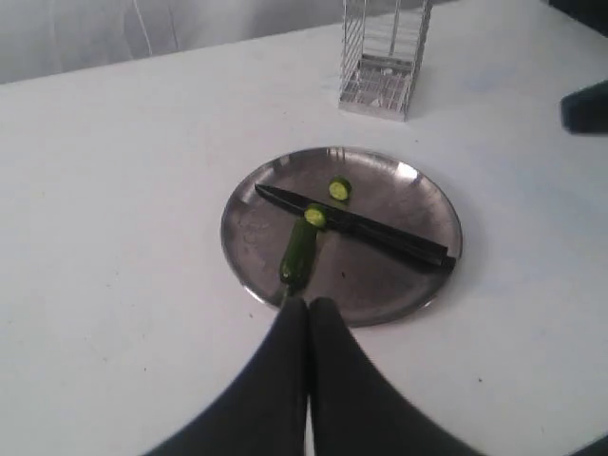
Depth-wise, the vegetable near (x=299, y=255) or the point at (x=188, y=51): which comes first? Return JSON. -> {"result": "vegetable near (x=299, y=255)"}
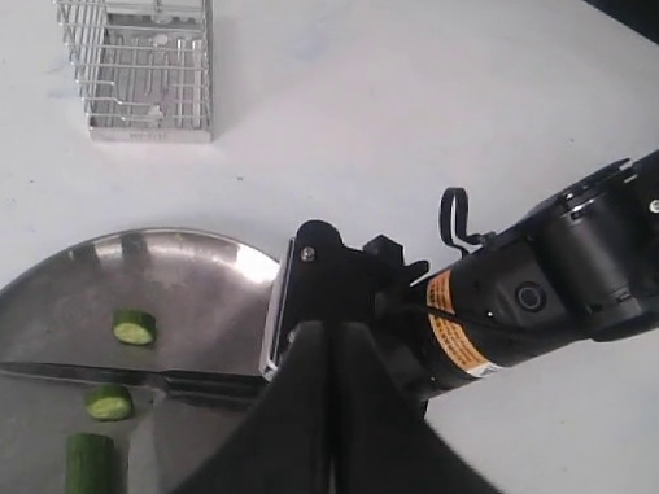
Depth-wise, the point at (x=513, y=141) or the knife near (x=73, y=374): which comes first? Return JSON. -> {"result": "knife near (x=73, y=374)"}
